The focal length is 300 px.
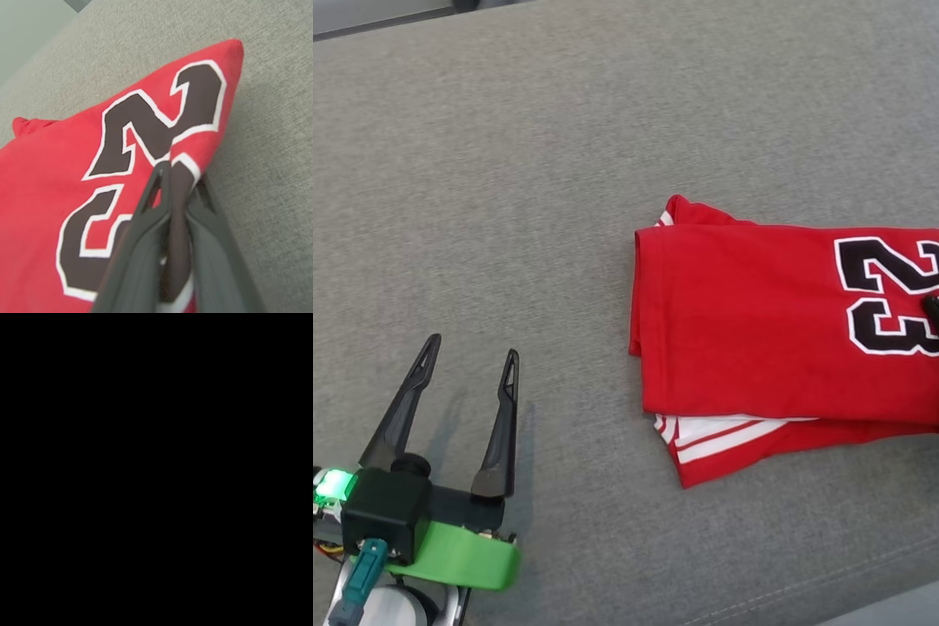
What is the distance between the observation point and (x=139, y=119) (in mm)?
134

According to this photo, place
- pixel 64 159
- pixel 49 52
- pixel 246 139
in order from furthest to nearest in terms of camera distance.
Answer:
pixel 49 52, pixel 64 159, pixel 246 139

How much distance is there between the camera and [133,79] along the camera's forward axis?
8.71 inches

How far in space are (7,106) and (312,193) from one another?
35.6cm

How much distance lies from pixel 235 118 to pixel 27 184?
134mm

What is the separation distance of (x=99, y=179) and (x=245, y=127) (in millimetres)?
77

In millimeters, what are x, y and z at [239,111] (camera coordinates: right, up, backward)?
(44, 23, -155)

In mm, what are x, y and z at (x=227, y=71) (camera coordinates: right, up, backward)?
(28, 33, -114)

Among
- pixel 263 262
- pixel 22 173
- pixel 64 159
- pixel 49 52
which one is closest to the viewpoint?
pixel 263 262

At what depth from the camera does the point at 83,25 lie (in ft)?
1.072

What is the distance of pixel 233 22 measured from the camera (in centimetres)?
18.2

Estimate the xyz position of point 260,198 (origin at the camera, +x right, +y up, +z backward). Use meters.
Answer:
(0.047, -0.019, -0.135)

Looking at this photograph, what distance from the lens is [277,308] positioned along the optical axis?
119 millimetres

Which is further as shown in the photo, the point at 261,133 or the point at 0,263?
the point at 0,263

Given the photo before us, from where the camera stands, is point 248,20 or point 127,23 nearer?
point 248,20

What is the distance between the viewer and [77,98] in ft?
0.852

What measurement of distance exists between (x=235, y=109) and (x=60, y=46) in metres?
0.264

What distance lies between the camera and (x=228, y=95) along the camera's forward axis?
109mm

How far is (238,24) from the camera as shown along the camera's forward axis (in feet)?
0.587

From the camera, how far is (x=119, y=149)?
0.143 meters

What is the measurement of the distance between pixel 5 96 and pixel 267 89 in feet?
1.156

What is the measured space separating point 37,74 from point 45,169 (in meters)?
0.207
